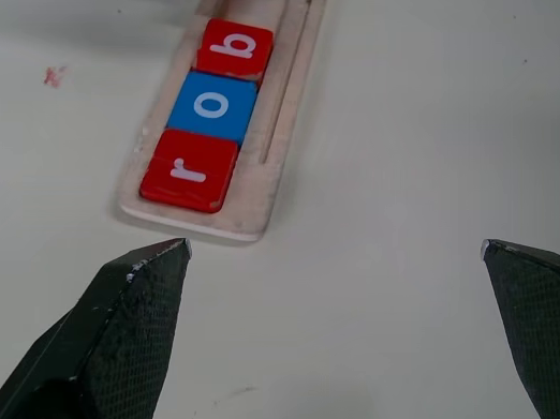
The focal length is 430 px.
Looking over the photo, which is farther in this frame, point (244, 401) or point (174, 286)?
point (244, 401)

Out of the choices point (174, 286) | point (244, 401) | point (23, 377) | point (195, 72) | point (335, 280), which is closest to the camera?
point (23, 377)

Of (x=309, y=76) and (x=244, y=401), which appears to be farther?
(x=309, y=76)

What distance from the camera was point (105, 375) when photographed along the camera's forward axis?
6.2 cm

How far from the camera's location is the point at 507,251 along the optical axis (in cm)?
8.8

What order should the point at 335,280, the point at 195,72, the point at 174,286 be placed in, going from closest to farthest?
the point at 174,286
the point at 335,280
the point at 195,72

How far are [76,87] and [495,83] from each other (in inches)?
7.58

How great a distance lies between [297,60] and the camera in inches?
7.70

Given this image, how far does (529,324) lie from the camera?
0.081 m

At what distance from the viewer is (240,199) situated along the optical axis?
0.163 meters

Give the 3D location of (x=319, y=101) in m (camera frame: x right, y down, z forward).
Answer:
(0.018, -0.049, 0.191)

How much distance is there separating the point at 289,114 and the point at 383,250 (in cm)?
7.0

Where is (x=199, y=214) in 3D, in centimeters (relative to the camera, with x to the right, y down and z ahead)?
(-3.0, 0.2, 16.0)

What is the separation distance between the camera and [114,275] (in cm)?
7.4

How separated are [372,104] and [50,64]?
0.467ft

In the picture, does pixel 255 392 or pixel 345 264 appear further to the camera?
pixel 345 264

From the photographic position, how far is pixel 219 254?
15.7cm

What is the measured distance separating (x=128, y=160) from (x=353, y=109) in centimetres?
9.8

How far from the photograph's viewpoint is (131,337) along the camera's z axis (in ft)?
0.231

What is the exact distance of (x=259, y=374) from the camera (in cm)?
13.9

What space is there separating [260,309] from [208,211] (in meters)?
0.041

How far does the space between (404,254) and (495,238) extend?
3.9 centimetres

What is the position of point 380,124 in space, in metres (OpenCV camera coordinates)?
(0.045, -0.038, 0.188)
